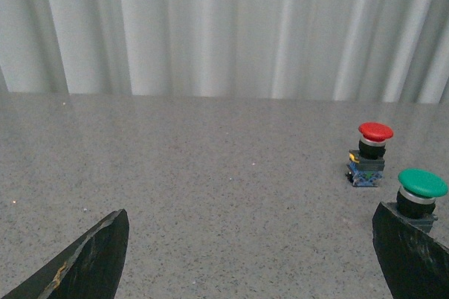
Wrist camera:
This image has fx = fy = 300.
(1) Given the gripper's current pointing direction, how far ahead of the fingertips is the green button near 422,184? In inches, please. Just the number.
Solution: 5
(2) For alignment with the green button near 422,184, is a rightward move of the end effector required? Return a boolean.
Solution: true
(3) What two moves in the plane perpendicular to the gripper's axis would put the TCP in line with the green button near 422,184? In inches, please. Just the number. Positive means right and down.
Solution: 7, 3
